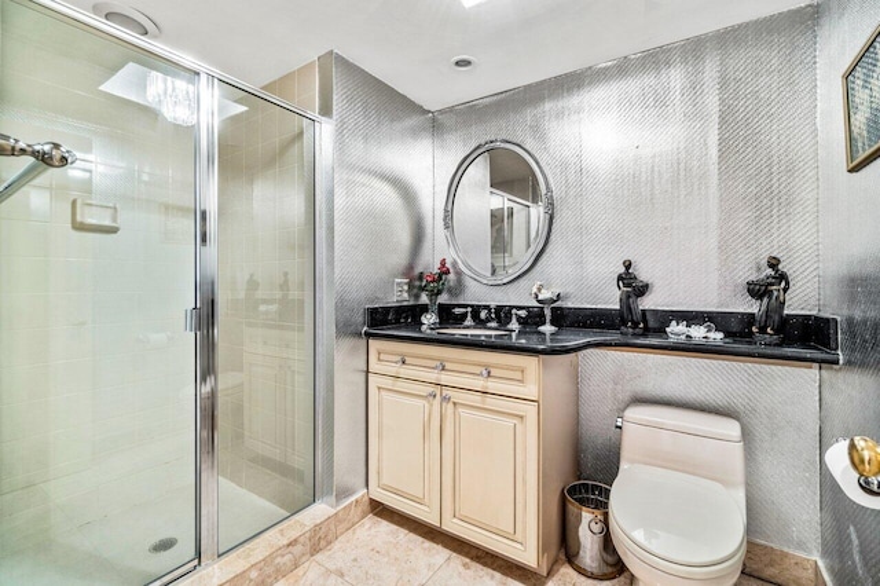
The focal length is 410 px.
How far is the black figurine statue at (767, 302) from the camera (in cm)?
159.9
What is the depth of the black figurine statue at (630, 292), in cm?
190.7
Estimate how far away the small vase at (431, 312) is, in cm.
233.2
